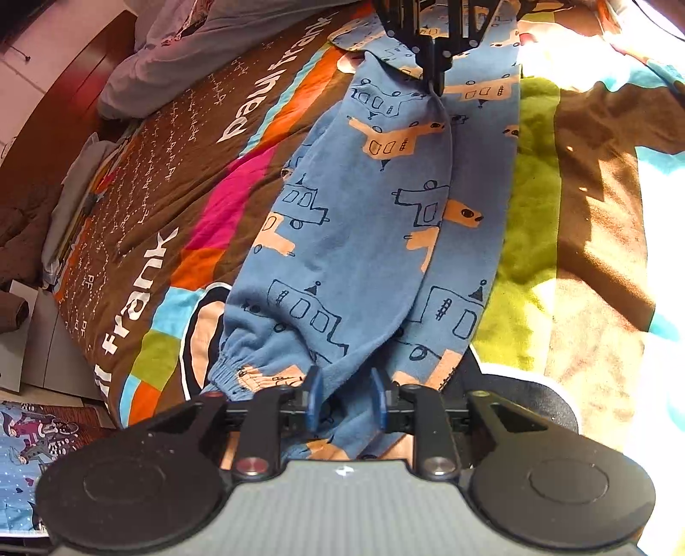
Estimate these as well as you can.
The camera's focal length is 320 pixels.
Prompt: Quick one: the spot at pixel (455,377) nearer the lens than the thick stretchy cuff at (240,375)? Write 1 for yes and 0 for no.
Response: 1

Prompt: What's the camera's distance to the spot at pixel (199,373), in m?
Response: 0.269m.

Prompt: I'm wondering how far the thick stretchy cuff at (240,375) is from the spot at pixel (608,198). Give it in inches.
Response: Close to 10.6in.

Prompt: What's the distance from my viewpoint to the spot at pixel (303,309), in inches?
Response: It's about 8.3in away.

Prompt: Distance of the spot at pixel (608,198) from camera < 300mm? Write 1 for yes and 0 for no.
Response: 1

